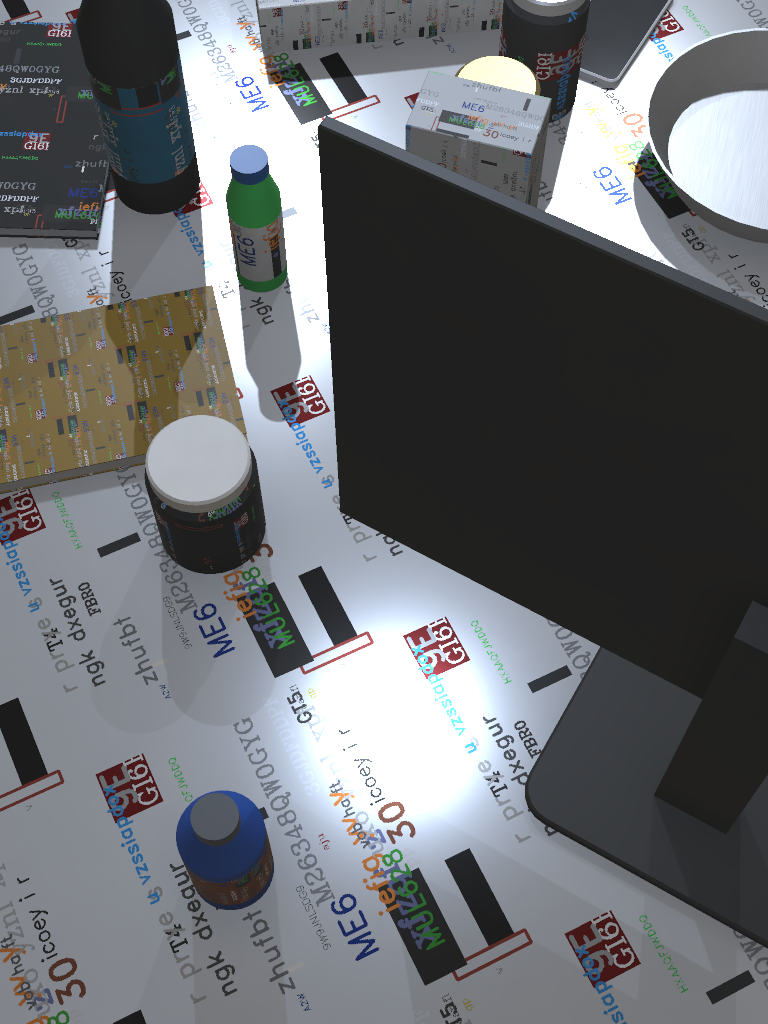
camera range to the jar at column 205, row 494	1.020 m
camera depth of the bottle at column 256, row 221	1.162 m
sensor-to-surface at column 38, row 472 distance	1.138 m
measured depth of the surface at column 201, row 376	1.182 m
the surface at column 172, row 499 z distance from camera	1.020 m
